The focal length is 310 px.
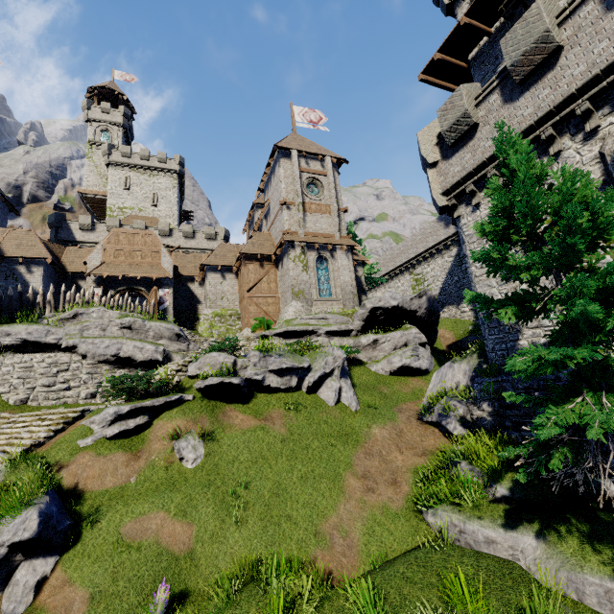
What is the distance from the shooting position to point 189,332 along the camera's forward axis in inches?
995

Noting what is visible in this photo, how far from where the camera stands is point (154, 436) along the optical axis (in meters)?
11.0

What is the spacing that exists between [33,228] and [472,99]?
9176 centimetres

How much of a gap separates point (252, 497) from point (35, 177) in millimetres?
104714

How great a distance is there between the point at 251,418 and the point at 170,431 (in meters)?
3.13

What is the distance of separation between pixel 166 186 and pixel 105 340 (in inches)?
1616

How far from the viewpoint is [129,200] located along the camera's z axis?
47062 mm

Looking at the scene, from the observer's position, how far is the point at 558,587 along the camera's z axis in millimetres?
6508

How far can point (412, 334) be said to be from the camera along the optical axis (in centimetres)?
2025

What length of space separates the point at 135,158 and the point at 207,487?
54138 mm

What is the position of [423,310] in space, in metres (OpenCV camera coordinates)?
(8.29, 0.24, 21.84)

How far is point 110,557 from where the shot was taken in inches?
300

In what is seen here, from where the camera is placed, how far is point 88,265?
983 inches

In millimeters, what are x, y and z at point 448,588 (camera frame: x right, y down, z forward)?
(2906, 5783, 6305)

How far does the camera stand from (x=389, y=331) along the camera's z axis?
70.0 ft

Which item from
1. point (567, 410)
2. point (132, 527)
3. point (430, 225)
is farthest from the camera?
point (430, 225)

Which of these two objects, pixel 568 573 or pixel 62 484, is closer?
pixel 568 573

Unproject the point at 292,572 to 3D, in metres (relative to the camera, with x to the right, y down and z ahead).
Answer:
(-0.39, 6.89, 7.98)

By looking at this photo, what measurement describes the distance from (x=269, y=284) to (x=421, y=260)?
17501mm

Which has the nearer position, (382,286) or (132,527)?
(132,527)

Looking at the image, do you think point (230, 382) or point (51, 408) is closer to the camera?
point (230, 382)

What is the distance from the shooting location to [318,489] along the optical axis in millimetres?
10180

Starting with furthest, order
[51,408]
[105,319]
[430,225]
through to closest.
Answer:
[430,225], [105,319], [51,408]
